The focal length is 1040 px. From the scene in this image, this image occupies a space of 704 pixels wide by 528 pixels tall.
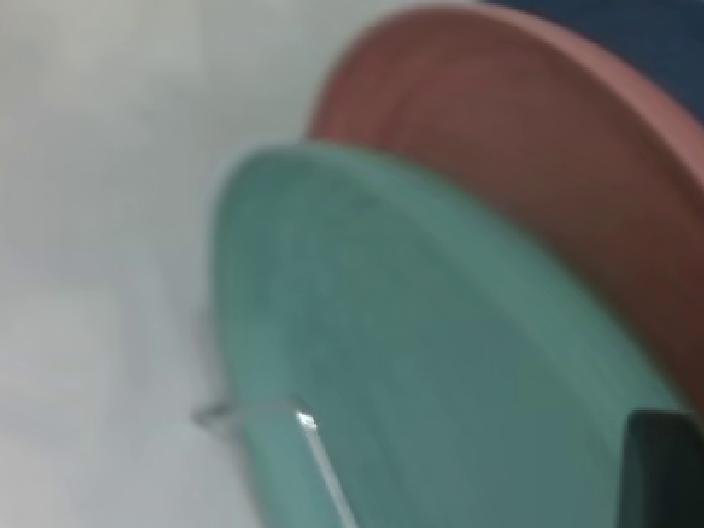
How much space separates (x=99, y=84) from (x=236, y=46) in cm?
5.1

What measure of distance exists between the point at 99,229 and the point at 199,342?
0.05 m

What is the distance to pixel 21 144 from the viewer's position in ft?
1.14

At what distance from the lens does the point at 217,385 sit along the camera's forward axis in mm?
341

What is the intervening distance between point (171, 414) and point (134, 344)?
0.084 ft

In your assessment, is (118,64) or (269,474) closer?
(269,474)

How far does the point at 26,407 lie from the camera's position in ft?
1.06

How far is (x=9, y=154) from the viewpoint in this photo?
1.132ft

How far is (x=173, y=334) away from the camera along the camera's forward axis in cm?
34.3

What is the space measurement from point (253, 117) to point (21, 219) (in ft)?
0.28

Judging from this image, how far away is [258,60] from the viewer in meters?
0.38

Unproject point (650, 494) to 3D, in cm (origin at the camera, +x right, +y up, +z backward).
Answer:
(3.1, -2.4, -10.7)

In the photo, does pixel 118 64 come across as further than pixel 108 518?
Yes

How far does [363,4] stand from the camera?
1.306ft

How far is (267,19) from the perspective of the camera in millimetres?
385

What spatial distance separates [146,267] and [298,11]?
0.12m

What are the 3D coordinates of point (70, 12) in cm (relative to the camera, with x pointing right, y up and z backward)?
(-9.7, 8.7, -36.5)

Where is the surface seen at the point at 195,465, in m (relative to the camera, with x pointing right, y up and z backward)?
(-0.049, -0.063, -0.333)

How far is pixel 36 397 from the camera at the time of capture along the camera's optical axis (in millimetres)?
326

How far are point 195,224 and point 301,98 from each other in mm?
64
